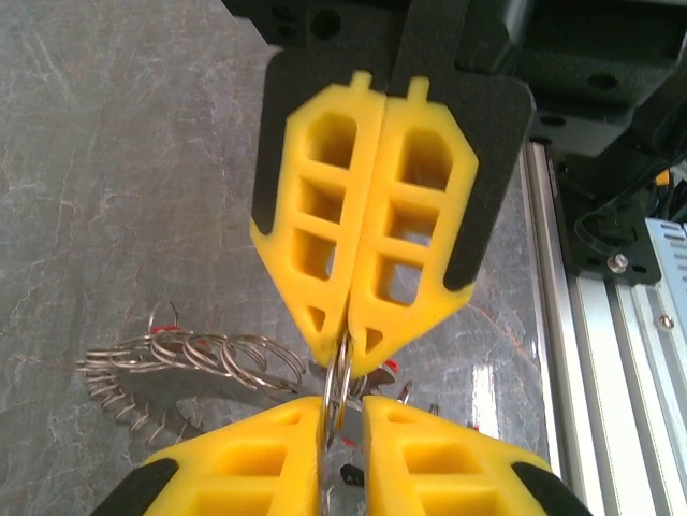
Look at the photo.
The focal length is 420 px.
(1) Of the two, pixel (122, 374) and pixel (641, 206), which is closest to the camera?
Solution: pixel (122, 374)
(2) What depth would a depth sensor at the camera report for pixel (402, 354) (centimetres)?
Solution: 27.5
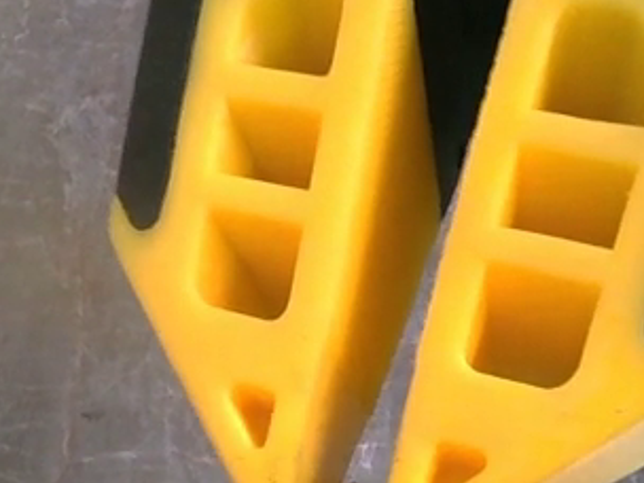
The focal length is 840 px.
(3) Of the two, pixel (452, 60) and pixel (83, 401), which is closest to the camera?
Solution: pixel (452, 60)
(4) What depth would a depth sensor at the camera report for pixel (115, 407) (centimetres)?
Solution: 32.8
